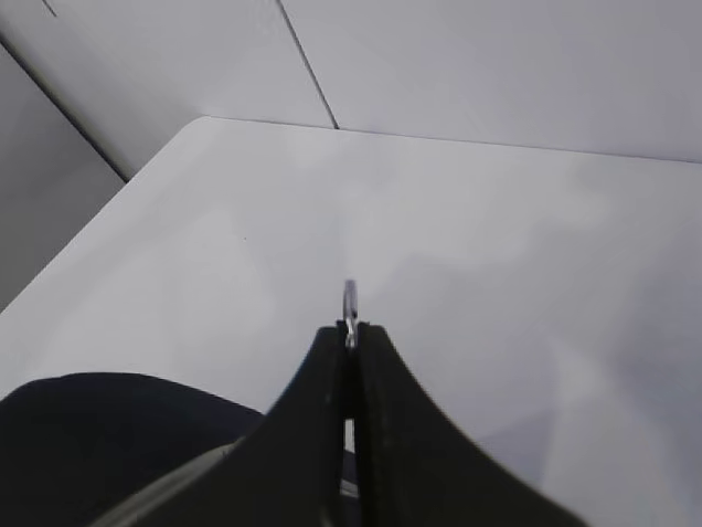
Depth of point column 437, row 189 from the viewer (centimetres)? Tell me briefly.
Answer:
Around 49.0 cm.
Check if point column 426, row 304 is closer to camera than point column 95, row 356.
Answer:
Yes
For the log: distance between point column 536, row 316 and point column 437, row 189 (centimetres)? Tell me briefly.
Answer:
roughly 16.3 cm
What's the depth of point column 536, row 316 in this frame (centimetres)? Tell me briefly.
Answer:
Point column 536, row 316 sits about 37.5 cm away.
Depth reading at point column 142, row 94 (centimetres)? Tell me briefly.
Answer:
79.5 cm, roughly.
